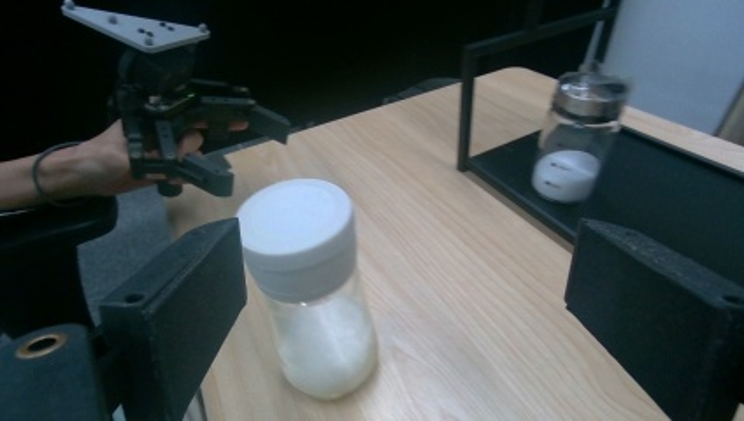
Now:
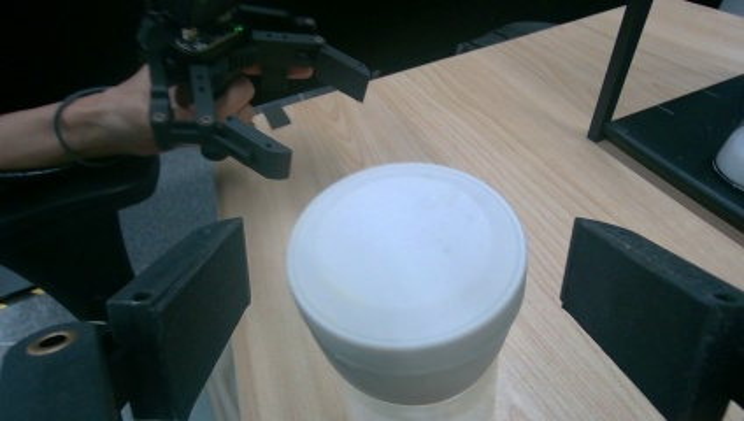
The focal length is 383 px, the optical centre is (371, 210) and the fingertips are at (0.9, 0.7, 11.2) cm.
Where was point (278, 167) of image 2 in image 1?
[224, 186]
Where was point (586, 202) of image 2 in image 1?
[452, 213]
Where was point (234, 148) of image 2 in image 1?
[191, 174]
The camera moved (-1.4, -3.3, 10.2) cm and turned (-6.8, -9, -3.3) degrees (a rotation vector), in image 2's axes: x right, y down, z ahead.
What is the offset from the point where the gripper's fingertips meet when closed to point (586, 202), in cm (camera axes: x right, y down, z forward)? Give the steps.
Same point in image 1: (452, 213)
Lens distortion: small
Without the rotation = (452, 213) rotated by (6.8, 9, 3.3) degrees = (519, 173)
Shift in x = 519 - 586 = -67 px
Pixels from centre = 519 - 371 = 148 px
Depth = (focal length * move right - pixels from centre * move ahead) / shift = (383 * (-1.4) - 148 * 10.2) / (-67) = (-536.2 - 1509.6) / (-67) = -2045.8 / (-67) = 30.5 cm
Right of the camera = (x - centre x) * depth / focal length = (586 - 371) * 30.5 / 383 = 17.1 cm
Down from the camera = (y - centre y) * depth / focal length = (202 - 210) * 30.5 / 383 = -0.6 cm
Offset = (right, down, depth) - fingertips = (17.1, -0.6, 30.5) - (0.9, 0.7, 11.2) = (16.2, -1.3, 19.3) cm
Between the fingers? no
